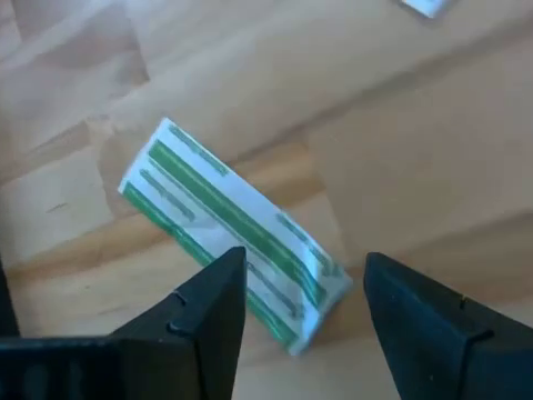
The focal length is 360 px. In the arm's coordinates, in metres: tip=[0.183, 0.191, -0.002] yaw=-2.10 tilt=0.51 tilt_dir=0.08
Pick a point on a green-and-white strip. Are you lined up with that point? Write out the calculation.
Green-and-white strip: at (234, 235)
Where the gripper would land: (310, 265)
Gap right in the picture ≈ -0.026 m
Gap up in the picture ≈ 0.009 m
Picture right, in the arm's axes = (cos(yaw), sin(yaw)) = (cos(-2.10), sin(-2.10)) = (-0.505, -0.863)
Picture up, in the arm's axes = (-sin(yaw), cos(yaw)) = (0.863, -0.505)
Move = gap right × picture right + gap up × picture up = -0.026 × (-0.505, -0.863) + 0.009 × (0.863, -0.505) = (0.021, 0.018) m
New position = tip + move = (0.183, 0.191) + (0.021, 0.018) = (0.204, 0.209) m
Length of the move = √(0.021² + 0.018²) = 0.028 m
Lined up (within 0.02 m)? 0.028 ≥ 0.02, so no
